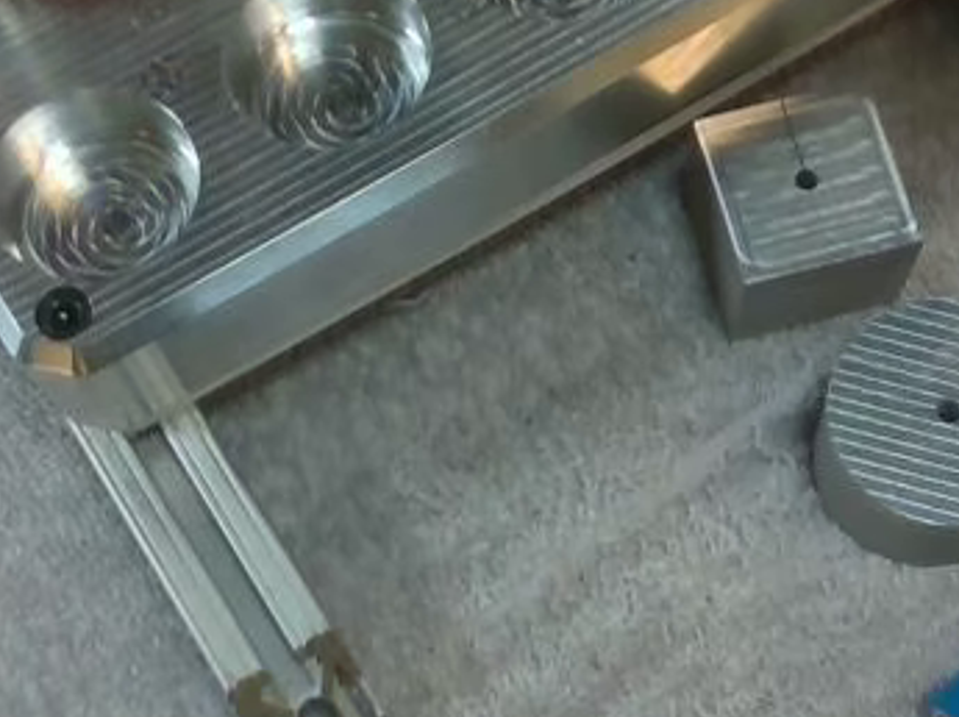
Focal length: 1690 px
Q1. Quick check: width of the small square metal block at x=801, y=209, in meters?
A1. ~0.045 m

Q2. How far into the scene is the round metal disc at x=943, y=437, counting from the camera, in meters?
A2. ~0.342 m

